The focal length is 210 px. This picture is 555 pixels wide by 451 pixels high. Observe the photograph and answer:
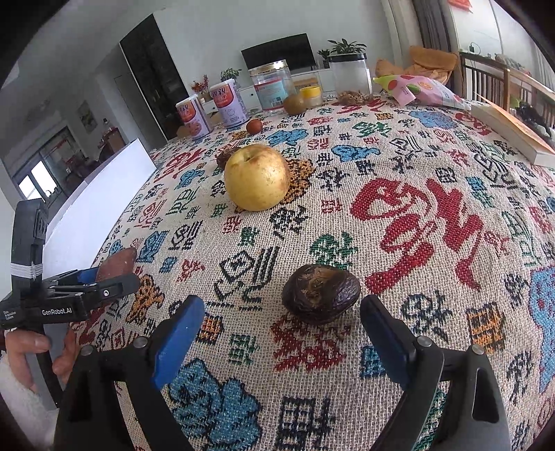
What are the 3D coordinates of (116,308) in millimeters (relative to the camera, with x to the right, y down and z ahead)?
(-183, 77, 177)

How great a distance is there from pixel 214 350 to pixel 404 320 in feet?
0.40

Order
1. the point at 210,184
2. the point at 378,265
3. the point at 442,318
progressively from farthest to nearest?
the point at 210,184 > the point at 378,265 > the point at 442,318

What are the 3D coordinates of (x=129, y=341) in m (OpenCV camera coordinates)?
(-0.140, 0.095, 0.144)

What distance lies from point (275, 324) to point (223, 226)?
116mm

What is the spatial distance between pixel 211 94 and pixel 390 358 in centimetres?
54.5

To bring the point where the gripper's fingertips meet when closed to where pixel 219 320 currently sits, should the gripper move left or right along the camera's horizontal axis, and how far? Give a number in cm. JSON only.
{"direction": "left", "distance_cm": 4.4}

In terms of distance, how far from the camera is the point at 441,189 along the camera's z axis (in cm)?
15.7

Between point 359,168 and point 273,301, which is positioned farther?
point 359,168

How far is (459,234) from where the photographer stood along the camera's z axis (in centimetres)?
12.3

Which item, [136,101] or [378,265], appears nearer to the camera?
[378,265]

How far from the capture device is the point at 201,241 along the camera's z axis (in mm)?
203

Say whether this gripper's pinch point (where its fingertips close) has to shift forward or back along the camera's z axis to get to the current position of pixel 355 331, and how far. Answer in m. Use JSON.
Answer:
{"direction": "back", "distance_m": 0.020}

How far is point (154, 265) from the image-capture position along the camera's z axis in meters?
0.20

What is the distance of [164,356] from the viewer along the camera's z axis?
2.48 inches

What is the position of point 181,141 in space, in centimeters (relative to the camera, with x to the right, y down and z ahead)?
(-30.7, -30.1, 56.1)

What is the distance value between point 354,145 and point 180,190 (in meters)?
0.26

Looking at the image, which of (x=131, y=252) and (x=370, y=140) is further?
(x=370, y=140)

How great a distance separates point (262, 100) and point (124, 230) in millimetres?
392

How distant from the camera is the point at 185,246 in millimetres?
204

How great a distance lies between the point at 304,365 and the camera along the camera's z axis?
10.5 centimetres

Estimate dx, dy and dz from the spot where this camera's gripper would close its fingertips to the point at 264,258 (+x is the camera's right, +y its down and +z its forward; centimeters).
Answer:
(-1.4, -2.1, 3.6)

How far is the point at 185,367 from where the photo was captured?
0.389 ft

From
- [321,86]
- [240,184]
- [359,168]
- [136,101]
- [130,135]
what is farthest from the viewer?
[130,135]

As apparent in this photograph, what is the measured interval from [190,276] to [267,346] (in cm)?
9.6

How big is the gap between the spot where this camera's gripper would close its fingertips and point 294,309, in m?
0.02

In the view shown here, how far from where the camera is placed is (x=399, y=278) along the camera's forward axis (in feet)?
0.40
